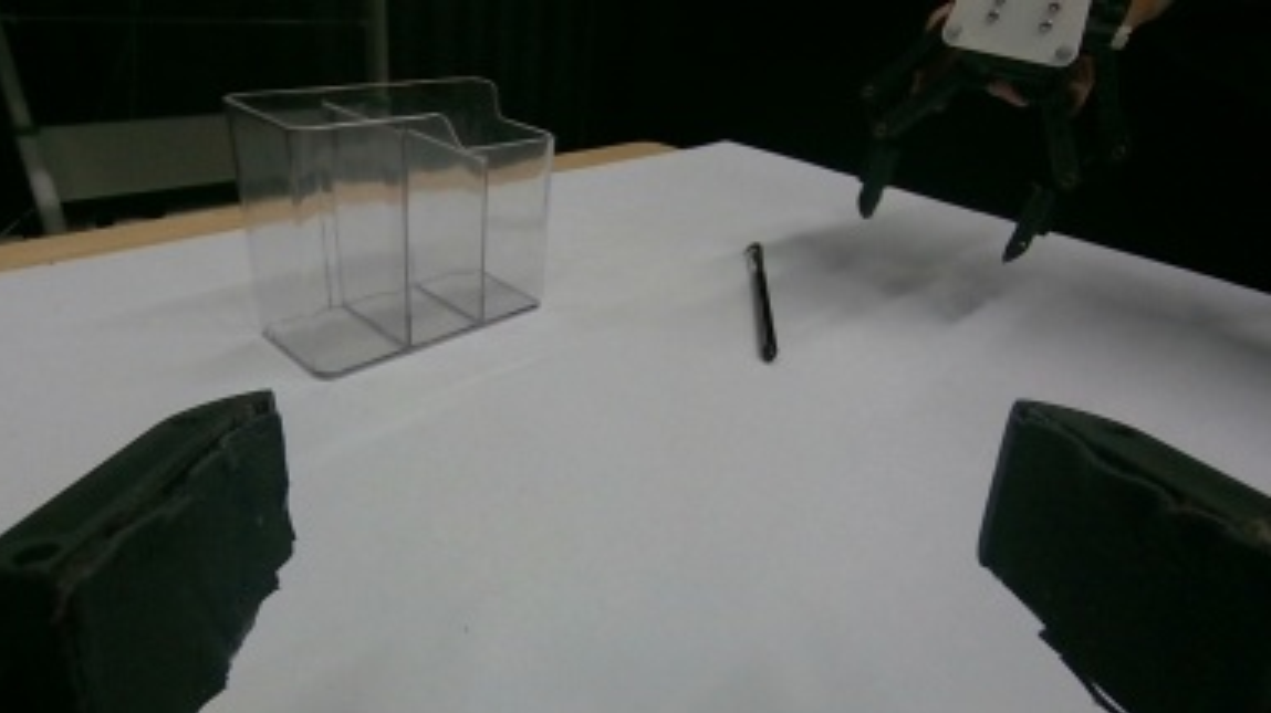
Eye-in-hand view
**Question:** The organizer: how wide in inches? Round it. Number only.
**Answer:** 5

